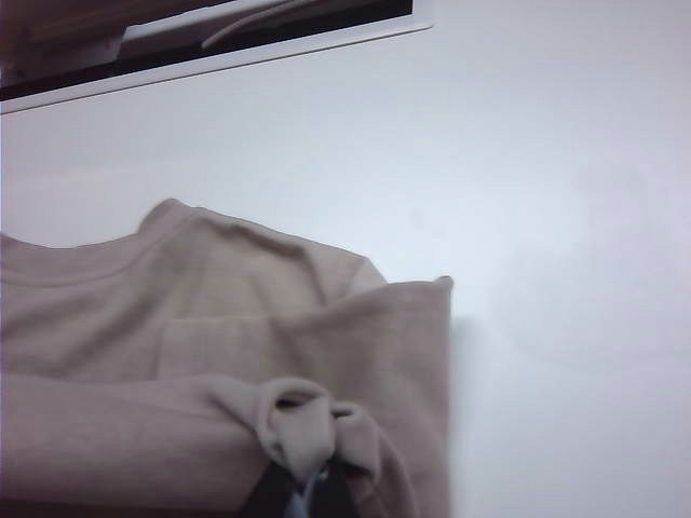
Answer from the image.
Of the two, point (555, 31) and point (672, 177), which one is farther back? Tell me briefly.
Point (555, 31) is farther.

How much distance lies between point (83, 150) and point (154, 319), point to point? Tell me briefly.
The distance is about 174 mm.

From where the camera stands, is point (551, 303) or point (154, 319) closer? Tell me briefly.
Point (551, 303).

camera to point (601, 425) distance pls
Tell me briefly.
Roughly 194 mm from the viewpoint.

